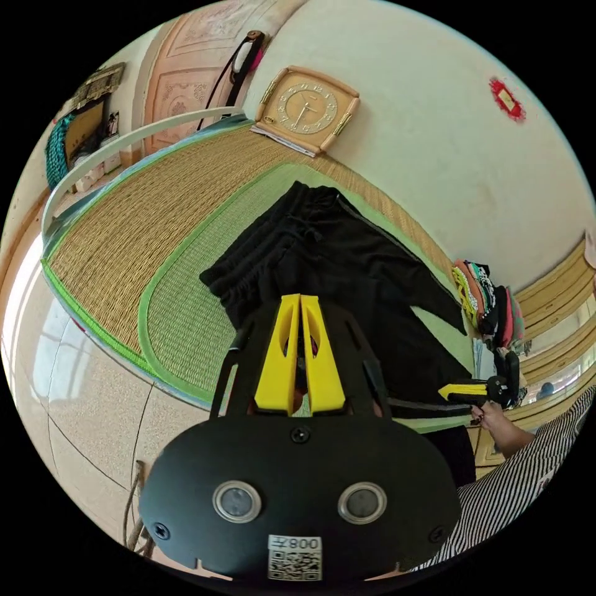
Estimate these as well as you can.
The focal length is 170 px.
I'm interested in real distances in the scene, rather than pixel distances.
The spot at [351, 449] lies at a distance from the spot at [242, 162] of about 71.3 centimetres.
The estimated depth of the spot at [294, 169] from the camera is 56.7 centimetres.
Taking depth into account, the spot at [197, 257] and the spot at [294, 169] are 54.8 centimetres apart.
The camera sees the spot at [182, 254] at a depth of 27.6 centimetres.
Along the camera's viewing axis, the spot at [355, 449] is 4.3 centimetres out.
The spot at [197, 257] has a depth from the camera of 28.9 centimetres.
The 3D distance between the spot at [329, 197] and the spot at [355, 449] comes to 58.2 centimetres.
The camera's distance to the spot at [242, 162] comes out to 46.4 centimetres.
